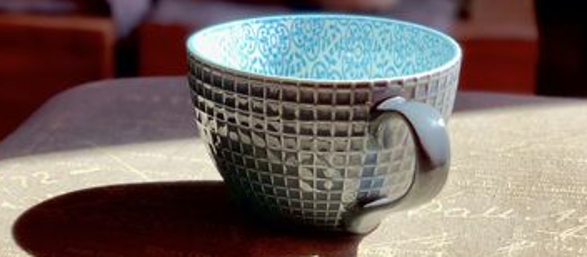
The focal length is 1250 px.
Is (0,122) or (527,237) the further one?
(0,122)

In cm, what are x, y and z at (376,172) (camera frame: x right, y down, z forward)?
(3, 2, 48)

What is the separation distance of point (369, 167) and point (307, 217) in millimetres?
37

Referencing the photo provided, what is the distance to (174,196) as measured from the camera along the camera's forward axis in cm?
55

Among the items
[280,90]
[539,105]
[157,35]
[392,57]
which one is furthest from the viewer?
[157,35]

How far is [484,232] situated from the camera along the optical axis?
51cm

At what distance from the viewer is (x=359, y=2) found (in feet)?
3.74

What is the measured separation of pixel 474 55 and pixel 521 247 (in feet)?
1.86

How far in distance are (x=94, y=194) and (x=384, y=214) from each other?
0.44 feet

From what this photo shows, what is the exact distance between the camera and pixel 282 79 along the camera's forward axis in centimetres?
46

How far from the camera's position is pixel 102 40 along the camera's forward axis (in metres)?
1.08

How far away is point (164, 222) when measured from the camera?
1.70ft

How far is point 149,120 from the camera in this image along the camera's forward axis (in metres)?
0.65

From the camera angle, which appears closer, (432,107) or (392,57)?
(432,107)

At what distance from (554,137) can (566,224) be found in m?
0.11

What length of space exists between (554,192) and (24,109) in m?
0.67

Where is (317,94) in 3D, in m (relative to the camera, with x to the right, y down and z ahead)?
(0.01, -0.01, 0.46)

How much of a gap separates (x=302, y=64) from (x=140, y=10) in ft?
2.13

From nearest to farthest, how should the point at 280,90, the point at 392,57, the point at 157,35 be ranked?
the point at 280,90
the point at 392,57
the point at 157,35

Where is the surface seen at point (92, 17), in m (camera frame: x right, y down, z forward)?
(-0.18, -0.10, 1.12)

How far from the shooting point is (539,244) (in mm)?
500

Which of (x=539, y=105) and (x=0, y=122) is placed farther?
(x=0, y=122)

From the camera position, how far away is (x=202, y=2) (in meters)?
1.13
